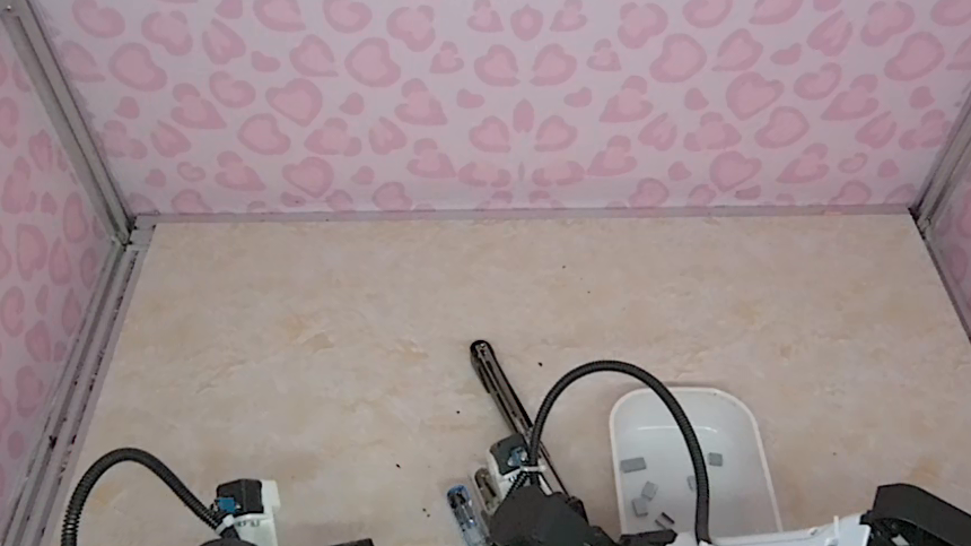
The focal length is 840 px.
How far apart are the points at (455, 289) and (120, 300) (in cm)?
46.5
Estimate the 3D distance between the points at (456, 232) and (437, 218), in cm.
4.5
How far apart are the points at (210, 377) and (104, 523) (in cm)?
21.0
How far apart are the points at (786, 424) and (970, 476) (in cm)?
20.7
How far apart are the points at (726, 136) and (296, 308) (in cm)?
63.6
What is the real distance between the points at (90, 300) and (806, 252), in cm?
101.9
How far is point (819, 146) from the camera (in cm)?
117.9
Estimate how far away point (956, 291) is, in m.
1.200
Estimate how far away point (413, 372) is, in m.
1.062
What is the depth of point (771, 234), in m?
1.217
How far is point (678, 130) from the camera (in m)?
1.162
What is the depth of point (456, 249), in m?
1.198
